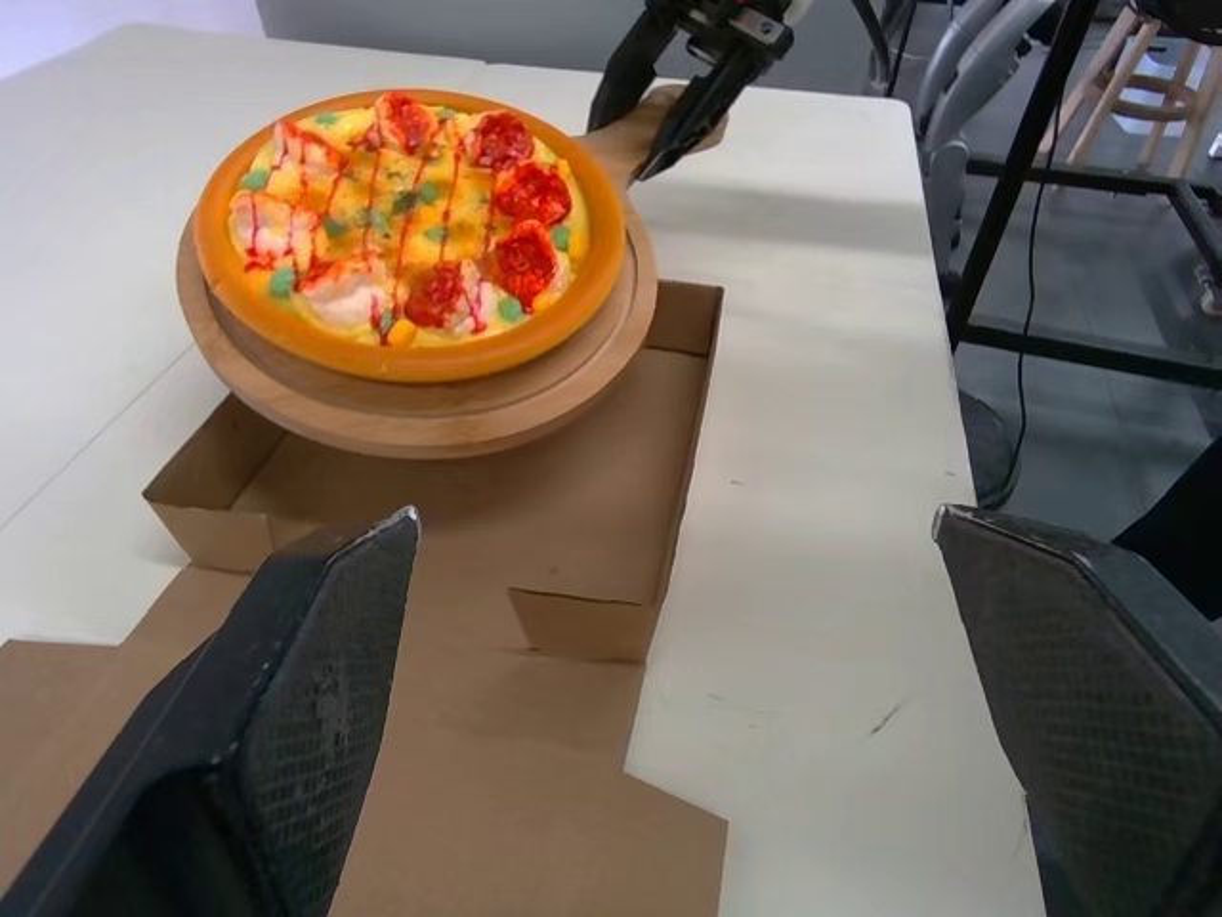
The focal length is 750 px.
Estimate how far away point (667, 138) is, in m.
0.373
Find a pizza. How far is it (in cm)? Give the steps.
Location: (405, 224)
Edges: (227, 242), (584, 200)
Apparent size = √((584 - 227)² + (242 - 200)²) = 359 px
Actual size ≈ 14.1 cm
Distance from the camera = focal length · actual size / apparent size = 750 · 14.1 / 359 = 29.5 cm
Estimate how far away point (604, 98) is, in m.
0.384
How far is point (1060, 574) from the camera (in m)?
0.074
